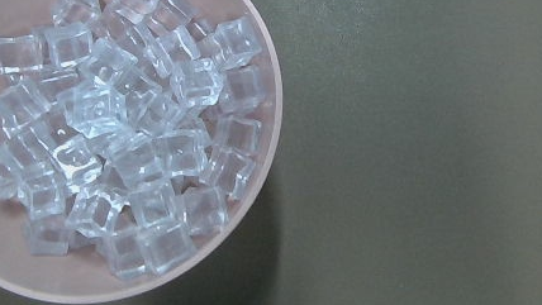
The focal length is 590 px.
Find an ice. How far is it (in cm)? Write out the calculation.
Location: (69, 42)
Endpoints: (48, 50), (91, 40)
Size in pixels = √((91 - 48)² + (50 - 40)²) = 44 px
Actual size ≈ 2.6 cm
Depth = focal length · actual size / size in pixels = 590 · 2.6 / 44 = 34.9 cm
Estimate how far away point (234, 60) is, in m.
0.334
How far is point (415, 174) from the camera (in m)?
0.385
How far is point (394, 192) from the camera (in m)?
0.382
